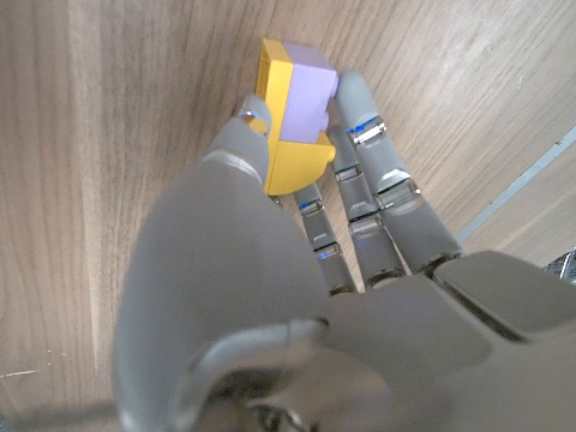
The distance from the camera to point (x=233, y=89) comes out to 143 millimetres.
Point (x=60, y=274) sits deeper in the scene than the legos at (x=293, y=114), by 64 millimetres.
Point (x=453, y=91) has a depth from the camera of 184 millimetres.
Point (x=483, y=173) has a depth from the camera of 248 millimetres.
Of the two, point (x=294, y=64) and point (x=477, y=90), the one nearest the camera is point (x=294, y=64).
